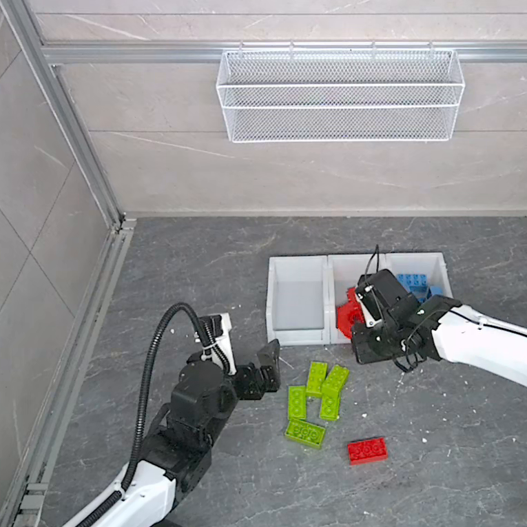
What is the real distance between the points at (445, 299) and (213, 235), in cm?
67.9
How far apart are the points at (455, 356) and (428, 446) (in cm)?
31.2
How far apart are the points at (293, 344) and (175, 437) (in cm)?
37.6
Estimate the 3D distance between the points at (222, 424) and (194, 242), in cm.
58.2
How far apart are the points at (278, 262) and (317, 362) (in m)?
0.222
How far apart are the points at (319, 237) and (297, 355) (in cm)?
31.9
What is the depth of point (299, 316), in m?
1.043
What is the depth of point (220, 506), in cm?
81.4
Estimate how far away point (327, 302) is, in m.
0.977
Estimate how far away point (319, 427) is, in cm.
87.1
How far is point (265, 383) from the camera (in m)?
0.770
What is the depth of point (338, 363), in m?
0.975
